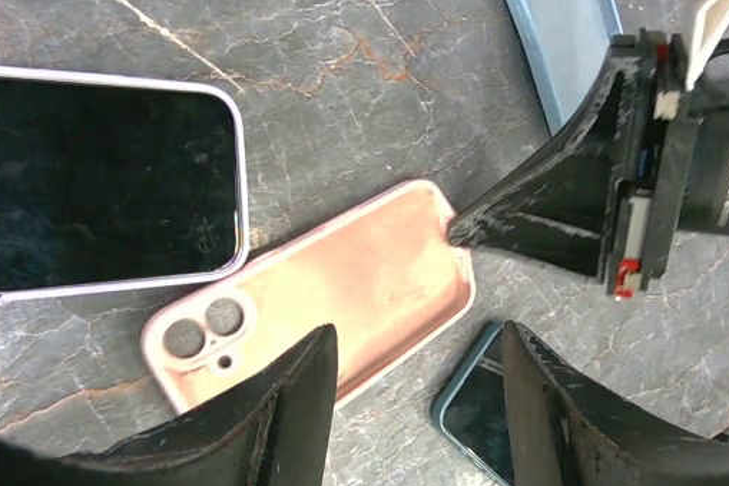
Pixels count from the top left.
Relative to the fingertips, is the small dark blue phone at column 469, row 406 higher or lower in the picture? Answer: lower
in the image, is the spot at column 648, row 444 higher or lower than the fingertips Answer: lower
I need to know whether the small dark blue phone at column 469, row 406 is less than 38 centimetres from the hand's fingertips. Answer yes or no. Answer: yes
